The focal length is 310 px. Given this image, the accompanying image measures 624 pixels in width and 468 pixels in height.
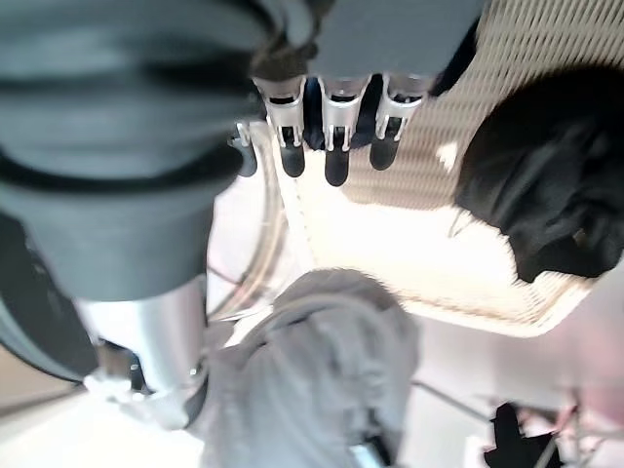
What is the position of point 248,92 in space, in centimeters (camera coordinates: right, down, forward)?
(-1.3, -4.1, 8.1)

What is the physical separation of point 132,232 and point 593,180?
28.1 centimetres

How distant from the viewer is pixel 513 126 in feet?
0.769

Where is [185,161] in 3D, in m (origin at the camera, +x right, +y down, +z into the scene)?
(-0.031, -0.024, 0.084)

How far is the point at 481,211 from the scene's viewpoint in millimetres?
267

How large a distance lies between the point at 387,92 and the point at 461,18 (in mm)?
46

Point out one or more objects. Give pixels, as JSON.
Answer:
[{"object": "black garment", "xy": [546, 194]}]

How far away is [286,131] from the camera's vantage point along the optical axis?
0.500 feet

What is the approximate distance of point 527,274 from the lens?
0.274 meters

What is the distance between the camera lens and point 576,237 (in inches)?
10.33

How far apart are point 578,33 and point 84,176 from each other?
1.036 feet

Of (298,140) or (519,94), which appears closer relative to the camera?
(298,140)

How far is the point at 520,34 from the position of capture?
0.227 meters

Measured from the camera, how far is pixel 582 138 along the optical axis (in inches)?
8.05

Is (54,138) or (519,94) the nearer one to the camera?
(54,138)

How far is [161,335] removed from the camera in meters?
0.137

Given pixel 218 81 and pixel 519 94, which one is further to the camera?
pixel 519 94

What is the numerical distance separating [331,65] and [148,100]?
0.140 feet
